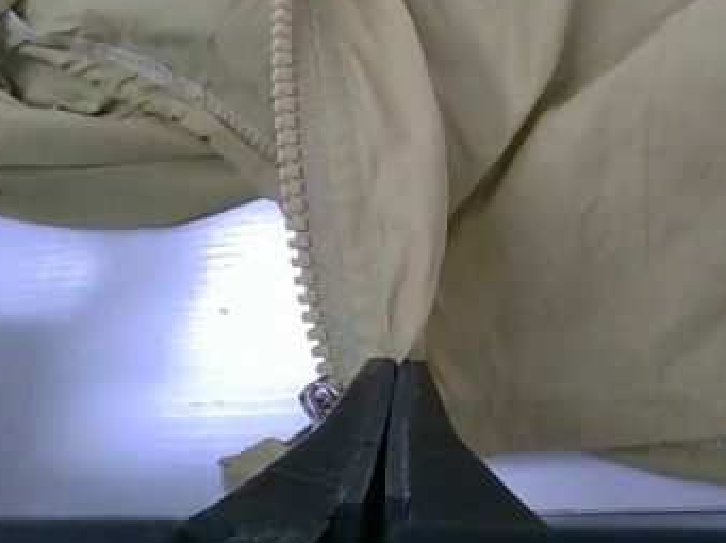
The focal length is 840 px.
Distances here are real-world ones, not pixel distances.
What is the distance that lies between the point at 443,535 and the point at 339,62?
0.18 meters

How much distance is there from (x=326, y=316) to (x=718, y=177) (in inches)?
3.92

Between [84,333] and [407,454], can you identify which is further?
[84,333]

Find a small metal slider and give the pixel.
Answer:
[322, 392]

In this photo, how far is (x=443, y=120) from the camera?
0.712 ft

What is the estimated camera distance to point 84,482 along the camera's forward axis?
259mm

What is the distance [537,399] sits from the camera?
0.21 m

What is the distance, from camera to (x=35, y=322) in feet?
0.88

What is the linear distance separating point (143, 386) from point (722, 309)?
0.17 metres

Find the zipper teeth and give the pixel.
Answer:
(288,133)

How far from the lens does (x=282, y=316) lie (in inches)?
9.81

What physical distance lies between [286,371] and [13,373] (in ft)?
0.29

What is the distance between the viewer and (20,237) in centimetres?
27.2

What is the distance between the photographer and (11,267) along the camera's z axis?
0.27 metres

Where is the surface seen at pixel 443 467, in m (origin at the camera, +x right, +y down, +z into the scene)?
(0.009, 0.022, 0.094)

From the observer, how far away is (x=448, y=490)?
0.09 metres

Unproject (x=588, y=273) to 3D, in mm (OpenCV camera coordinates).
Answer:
(57, 1, 208)

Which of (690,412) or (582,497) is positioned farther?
(582,497)

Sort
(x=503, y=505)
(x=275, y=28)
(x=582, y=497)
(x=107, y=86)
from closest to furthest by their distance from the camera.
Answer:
(x=503, y=505) < (x=275, y=28) < (x=582, y=497) < (x=107, y=86)
